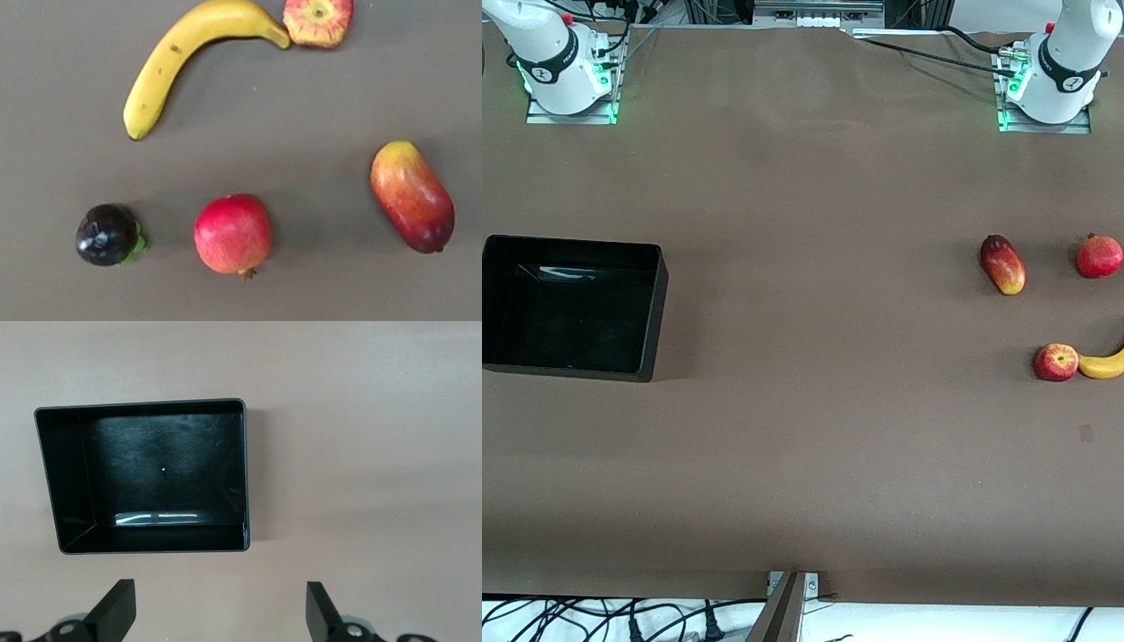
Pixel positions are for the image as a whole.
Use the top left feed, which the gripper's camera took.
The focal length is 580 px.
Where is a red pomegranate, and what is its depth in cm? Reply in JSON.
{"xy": [233, 233], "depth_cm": 55.7}
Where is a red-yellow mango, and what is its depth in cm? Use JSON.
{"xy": [412, 196], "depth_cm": 56.3}
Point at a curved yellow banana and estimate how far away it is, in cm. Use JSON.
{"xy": [182, 54], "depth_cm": 55.0}
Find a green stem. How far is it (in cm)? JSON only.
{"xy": [139, 246], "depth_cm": 60.9}
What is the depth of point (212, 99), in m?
0.595
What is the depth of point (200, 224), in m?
0.568
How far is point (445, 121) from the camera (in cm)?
59.8
